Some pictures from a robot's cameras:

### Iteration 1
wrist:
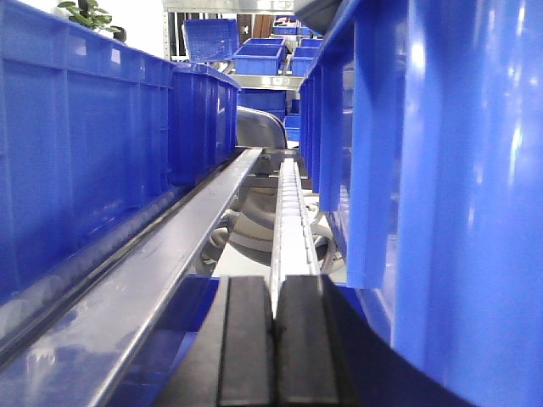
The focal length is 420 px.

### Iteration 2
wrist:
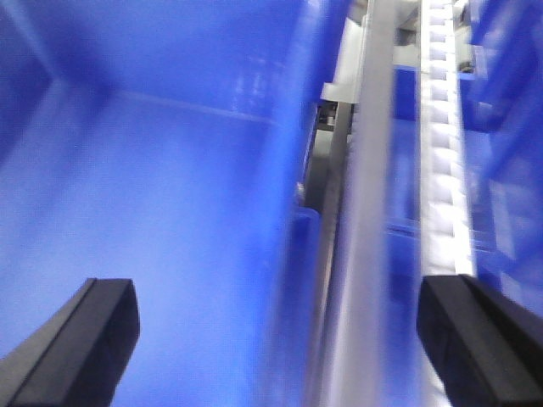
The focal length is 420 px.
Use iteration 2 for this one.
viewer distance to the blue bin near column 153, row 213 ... 0.389 m
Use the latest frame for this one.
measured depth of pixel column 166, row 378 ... 0.324 m
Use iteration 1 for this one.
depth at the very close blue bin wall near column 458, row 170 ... 0.149 m
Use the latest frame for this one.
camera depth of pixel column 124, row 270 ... 0.360 m
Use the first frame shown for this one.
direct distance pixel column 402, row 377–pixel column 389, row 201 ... 0.163 m
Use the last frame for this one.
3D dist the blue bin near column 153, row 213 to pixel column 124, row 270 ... 0.058 m
